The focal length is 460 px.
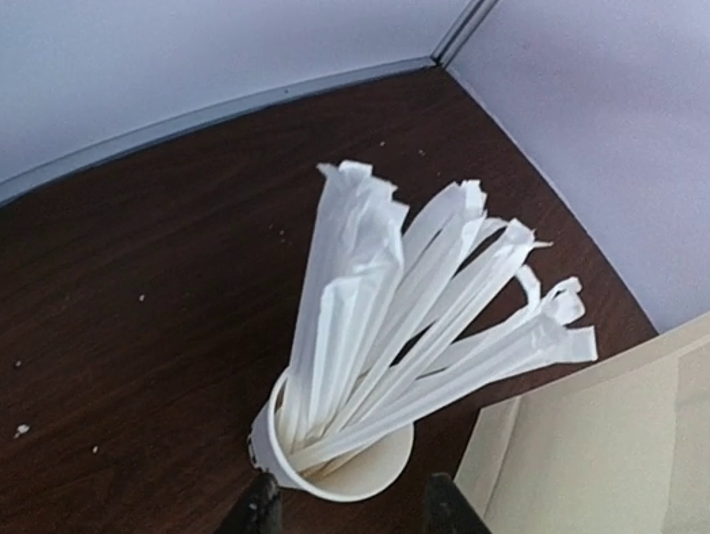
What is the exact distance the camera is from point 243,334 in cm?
35.7

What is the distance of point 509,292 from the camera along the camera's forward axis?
520mm

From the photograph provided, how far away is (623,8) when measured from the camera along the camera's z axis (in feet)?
1.722

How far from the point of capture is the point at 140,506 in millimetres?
261

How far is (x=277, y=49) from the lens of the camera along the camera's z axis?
0.468m

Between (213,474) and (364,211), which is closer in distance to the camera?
(364,211)

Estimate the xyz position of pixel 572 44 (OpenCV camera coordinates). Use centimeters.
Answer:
(34.3, -34.8, 60.5)

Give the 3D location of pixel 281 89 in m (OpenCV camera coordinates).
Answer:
(-0.091, -0.220, 0.532)

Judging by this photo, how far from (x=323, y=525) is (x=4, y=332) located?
0.281 m

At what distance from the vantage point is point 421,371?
213 mm

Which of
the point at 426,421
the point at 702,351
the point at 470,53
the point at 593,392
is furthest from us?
the point at 470,53

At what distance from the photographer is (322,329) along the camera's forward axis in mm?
171

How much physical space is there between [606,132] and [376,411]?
25.08 inches

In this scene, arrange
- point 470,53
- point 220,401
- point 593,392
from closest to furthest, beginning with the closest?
point 593,392 → point 220,401 → point 470,53

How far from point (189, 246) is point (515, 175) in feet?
1.597

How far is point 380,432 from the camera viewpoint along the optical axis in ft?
0.730

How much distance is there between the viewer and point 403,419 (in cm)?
21.4

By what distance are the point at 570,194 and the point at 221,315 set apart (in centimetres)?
62.8

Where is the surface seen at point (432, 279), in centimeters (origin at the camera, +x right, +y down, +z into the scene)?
(3.4, 0.5, 20.0)

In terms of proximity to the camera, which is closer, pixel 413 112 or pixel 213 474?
pixel 213 474

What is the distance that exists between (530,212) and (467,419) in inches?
13.25

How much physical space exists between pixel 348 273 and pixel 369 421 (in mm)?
108

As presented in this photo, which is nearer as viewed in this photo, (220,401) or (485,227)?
(485,227)
